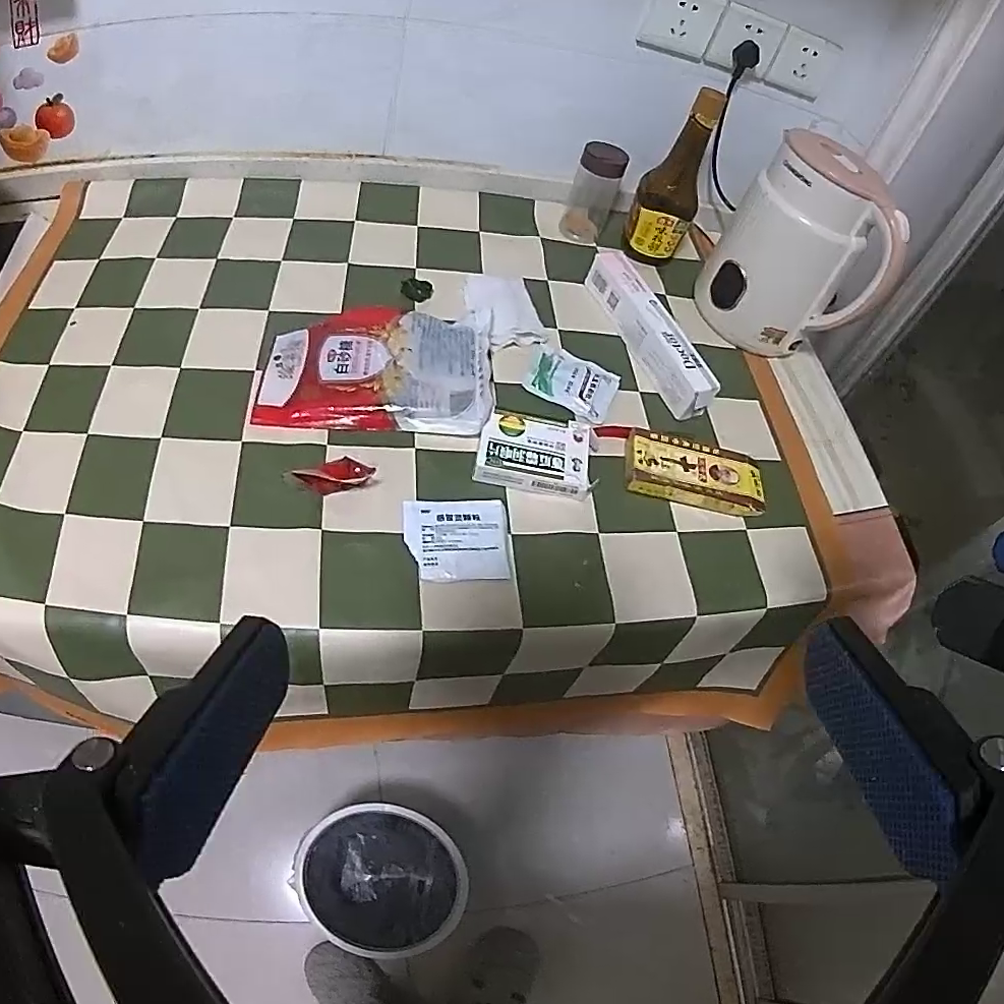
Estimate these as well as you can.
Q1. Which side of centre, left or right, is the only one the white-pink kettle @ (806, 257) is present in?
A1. right

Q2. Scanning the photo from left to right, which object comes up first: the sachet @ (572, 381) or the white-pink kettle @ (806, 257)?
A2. the sachet

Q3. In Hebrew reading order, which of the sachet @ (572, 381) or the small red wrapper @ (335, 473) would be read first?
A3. the sachet

